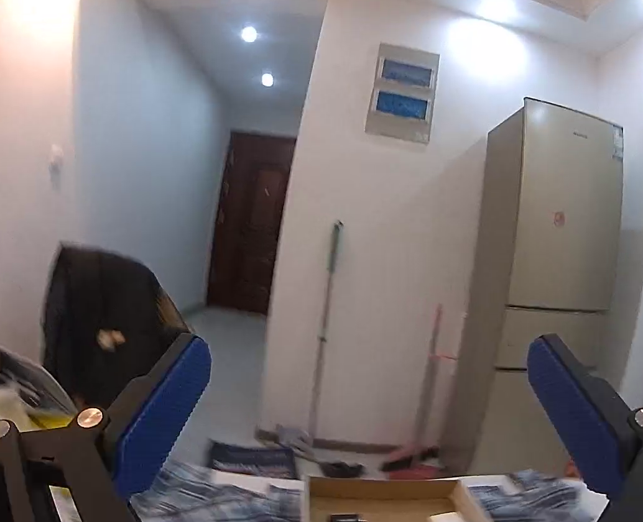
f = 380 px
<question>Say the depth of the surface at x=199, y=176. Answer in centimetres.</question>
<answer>377.8 centimetres</answer>
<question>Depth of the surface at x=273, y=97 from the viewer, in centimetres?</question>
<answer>381.8 centimetres</answer>
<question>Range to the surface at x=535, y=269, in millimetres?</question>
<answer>1268 millimetres</answer>
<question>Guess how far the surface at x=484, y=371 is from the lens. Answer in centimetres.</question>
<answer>139.8 centimetres</answer>
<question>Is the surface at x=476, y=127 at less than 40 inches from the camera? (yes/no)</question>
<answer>No</answer>
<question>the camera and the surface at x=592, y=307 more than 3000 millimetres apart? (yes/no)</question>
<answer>No</answer>
